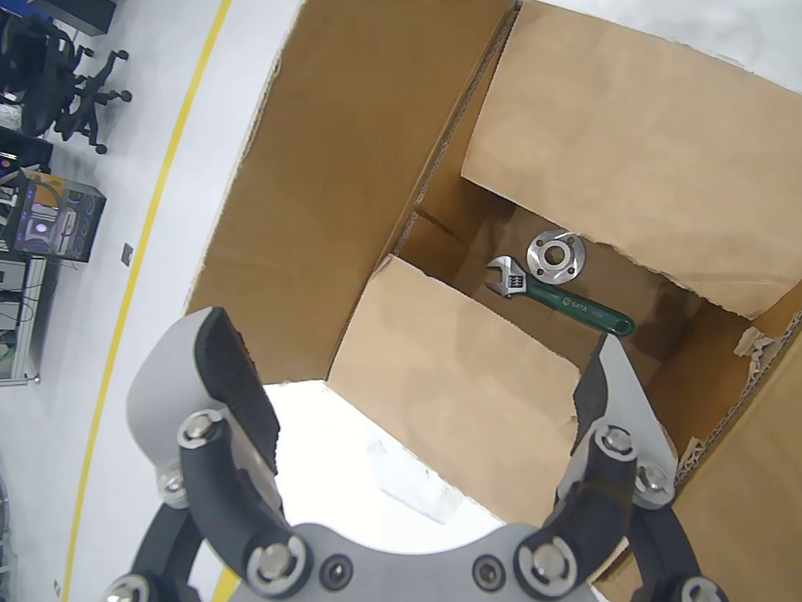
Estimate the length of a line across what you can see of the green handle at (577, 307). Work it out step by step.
Physical size ≈ 10.6 cm
Opposite edges: (526, 285), (633, 331)
Size in the image = √((633 - 526)² + (331 - 285)²) = 116 px
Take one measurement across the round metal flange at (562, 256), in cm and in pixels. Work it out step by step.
Physical size ≈ 5.6 cm
Opposite edges: (526, 256), (585, 256)
Size in the image = 585 - 526 = 59 px
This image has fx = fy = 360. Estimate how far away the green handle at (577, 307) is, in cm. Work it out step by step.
Distance = focal length · physical size / size in the image = 360 · 10.6 / 116 = 32.9 cm
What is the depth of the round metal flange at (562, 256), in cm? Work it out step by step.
Distance = focal length · physical size / size in the image = 360 · 5.6 / 59 = 34.2 cm
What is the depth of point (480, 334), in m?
0.255
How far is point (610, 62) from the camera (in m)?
0.226
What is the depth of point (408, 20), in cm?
19.2
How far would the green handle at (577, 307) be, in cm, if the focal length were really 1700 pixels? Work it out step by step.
Distance = focal length · physical size / size in the image = 1700 · 10.6 / 116 = 155.3 cm
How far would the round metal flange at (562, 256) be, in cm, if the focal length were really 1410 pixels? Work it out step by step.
Distance = focal length · physical size / size in the image = 1410 · 5.6 / 59 = 133.8 cm
